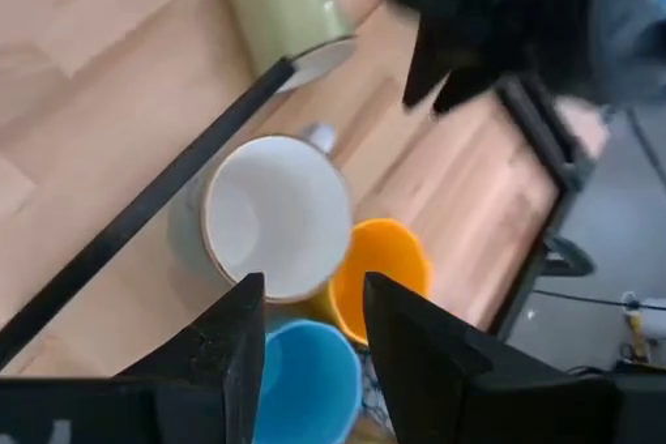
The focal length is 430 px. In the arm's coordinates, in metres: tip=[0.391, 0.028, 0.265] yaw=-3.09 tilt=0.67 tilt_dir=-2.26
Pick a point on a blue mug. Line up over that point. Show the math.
Blue mug: pixel (310, 397)
Going straight down, the gripper lands at: (143, 272)
Offset right in the image ≈ 0.104 m
Offset up in the image ≈ -0.086 m
Image right, in the arm's axes = (cos(yaw), sin(yaw)) = (cos(-3.09), sin(-3.09)) = (-0.999, -0.052)
Image up, in the arm's axes = (-sin(yaw), cos(yaw)) = (0.052, -0.999)
Move = offset right × image right + offset up × image up = 0.104 × (-0.999, -0.052) + (-0.086) × (0.052, -0.999) = (-0.108, 0.081) m
Goal = tip + move = (0.391, 0.028) + (-0.108, 0.081) = (0.283, 0.109) m
Length of the move = √((-0.108)² + 0.081²) = 0.135 m
Already lined up (within 0.02 m)? 0.135 ≥ 0.02, so no
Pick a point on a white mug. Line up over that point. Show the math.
White mug: pixel (280, 178)
Going straight down, the gripper lands at: (143, 272)
Offset right in the image ≈ 0.061 m
Offset up in the image ≈ 0.059 m
Image right, in the arm's axes = (cos(yaw), sin(yaw)) = (cos(-3.09), sin(-3.09)) = (-0.999, -0.052)
Image up, in the arm's axes = (-sin(yaw), cos(yaw)) = (0.052, -0.999)
Move = offset right × image right + offset up × image up = 0.061 × (-0.999, -0.052) + 0.059 × (0.052, -0.999) = (-0.058, -0.062) m
Goal = tip + move = (0.391, 0.028) + (-0.058, -0.062) = (0.333, -0.034) m
Length of the move = √((-0.058)² + (-0.062)²) = 0.085 m
Already lined up (within 0.02 m)? 0.085 ≥ 0.02, so no
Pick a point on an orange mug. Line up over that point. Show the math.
Orange mug: pixel (384, 251)
Going straight down, the gripper lands at: (143, 272)
Offset right in the image ≈ 0.164 m
Offset up in the image ≈ 0.017 m
Image right, in the arm's axes = (cos(yaw), sin(yaw)) = (cos(-3.09), sin(-3.09)) = (-0.999, -0.052)
Image up, in the arm's axes = (-sin(yaw), cos(yaw)) = (0.052, -0.999)
Move = offset right × image right + offset up × image up = 0.164 × (-0.999, -0.052) + 0.017 × (0.052, -0.999) = (-0.163, -0.026) m
Goal = tip + move = (0.391, 0.028) + (-0.163, -0.026) = (0.228, 0.002) m
Length of the move = √((-0.163)² + (-0.026)²) = 0.165 m
Already lined up (within 0.02 m)? 0.165 ≥ 0.02, so no
